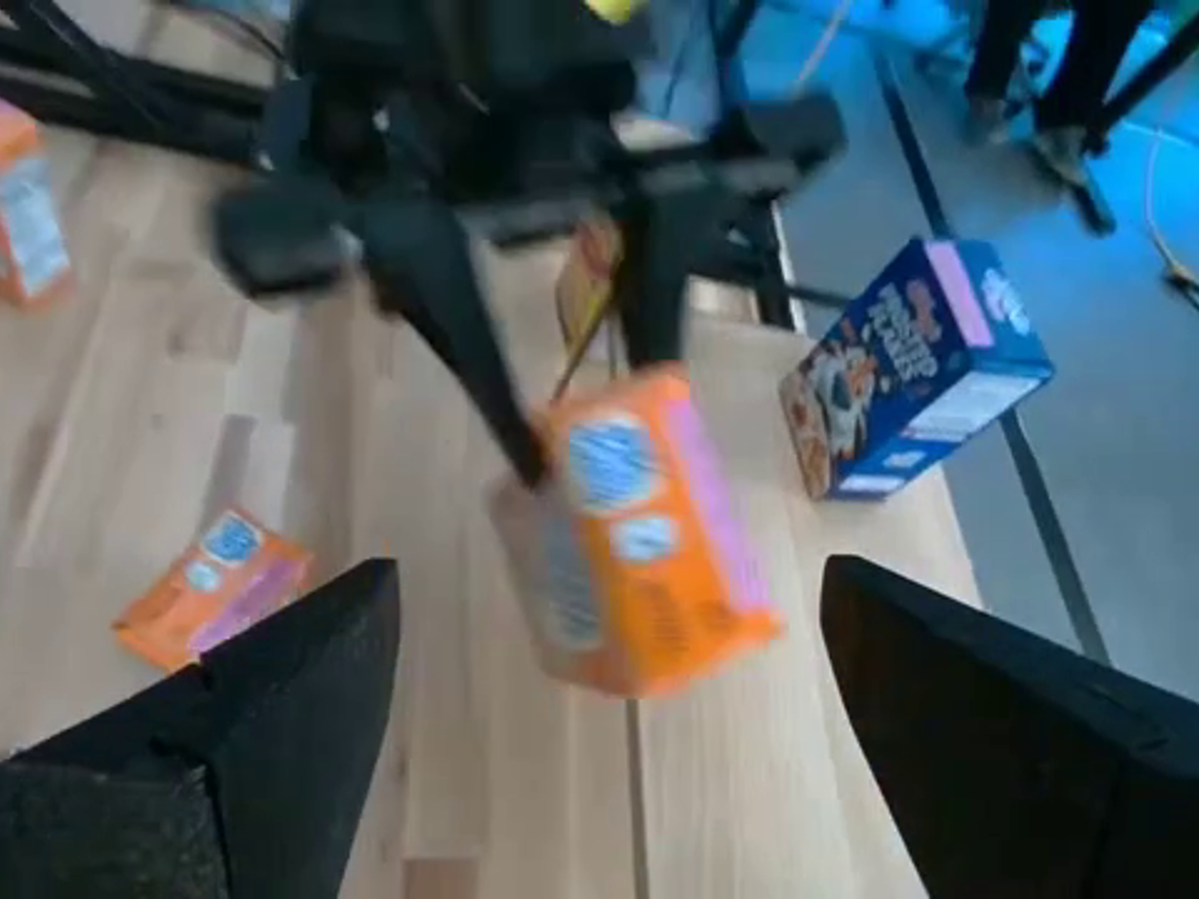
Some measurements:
**To make the centring error on the blue cereal box at (925, 360) worse, should the camera be rotated left or right?**
left

**If this photo were printed on thin paper and viewed from the printed side, on which side would the blue cereal box at (925, 360) be: left or right?**
right

